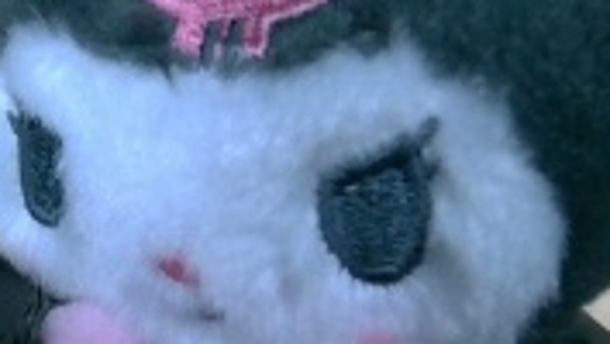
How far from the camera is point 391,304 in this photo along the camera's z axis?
7.2 cm

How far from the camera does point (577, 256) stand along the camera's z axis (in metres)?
0.074

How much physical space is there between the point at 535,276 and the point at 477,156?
13mm

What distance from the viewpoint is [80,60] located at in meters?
0.068

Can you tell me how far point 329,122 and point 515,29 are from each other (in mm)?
16

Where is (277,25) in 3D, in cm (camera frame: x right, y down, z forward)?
(-0.3, -1.2, 6.6)

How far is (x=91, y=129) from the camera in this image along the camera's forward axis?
0.068 m

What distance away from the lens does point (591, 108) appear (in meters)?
0.068

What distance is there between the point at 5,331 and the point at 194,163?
0.026 meters

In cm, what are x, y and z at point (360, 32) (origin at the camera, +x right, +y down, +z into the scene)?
(0.4, -1.2, 6.6)

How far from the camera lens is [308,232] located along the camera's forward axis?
7.0 cm

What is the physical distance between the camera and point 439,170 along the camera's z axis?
0.068 meters

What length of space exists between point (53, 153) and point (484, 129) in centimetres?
3.9

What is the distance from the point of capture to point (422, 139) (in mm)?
68

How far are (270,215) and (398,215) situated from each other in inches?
0.45

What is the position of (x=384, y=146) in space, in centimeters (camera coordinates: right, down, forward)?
(0.7, -0.2, 6.8)

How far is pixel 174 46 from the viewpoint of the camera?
6.7 centimetres
